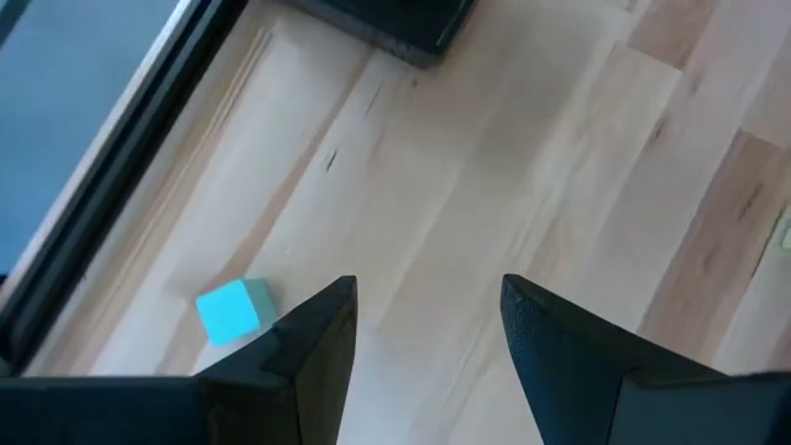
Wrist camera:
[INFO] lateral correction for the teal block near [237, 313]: Left.
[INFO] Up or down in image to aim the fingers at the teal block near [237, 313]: Down.
